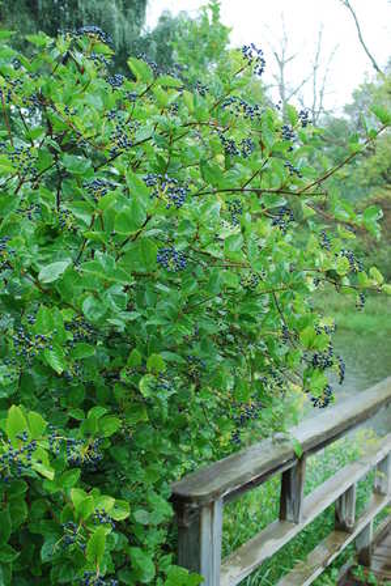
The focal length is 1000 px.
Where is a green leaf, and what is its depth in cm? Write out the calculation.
Position in the image: (96, 546)
Endpoints: (93, 563), (101, 527)
Size in the image = √((101 - 93)² + (563 - 527)²) = 37 px
Actual size ≈ 6.3 cm
Distance = focal length · actual size / size in the image = 1000 · 6.3 / 37 = 170.3 cm
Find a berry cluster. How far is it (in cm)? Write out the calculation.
Position in the image: (76, 450)
Endpoints: (49, 438), (101, 459)
Size in the image = √((101 - 49)² + (459 - 438)²) = 56 px
Actual size ≈ 10.6 cm
Distance = focal length · actual size / size in the image = 1000 · 10.6 / 56 = 189.3 cm
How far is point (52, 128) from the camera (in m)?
2.063
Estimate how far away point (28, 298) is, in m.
1.917
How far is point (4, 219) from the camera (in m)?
1.872
